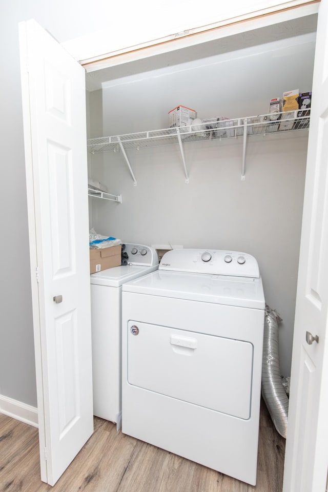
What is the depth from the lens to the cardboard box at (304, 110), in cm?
139.2
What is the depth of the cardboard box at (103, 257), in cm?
164.8
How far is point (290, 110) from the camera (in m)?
1.41
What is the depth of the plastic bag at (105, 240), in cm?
173.1
